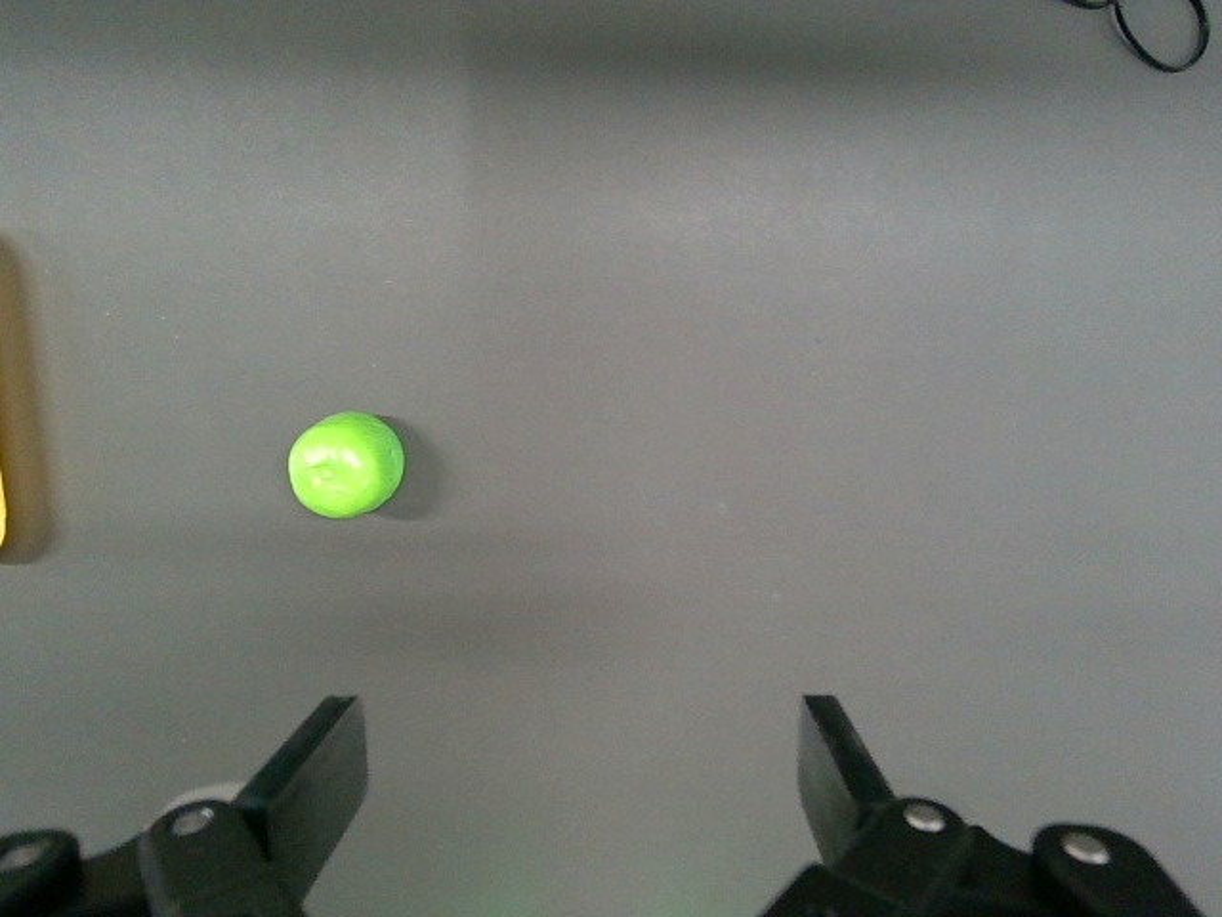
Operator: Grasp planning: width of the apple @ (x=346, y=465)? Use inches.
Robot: 3.3 in
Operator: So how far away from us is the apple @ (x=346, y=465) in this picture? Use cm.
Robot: 51.5 cm
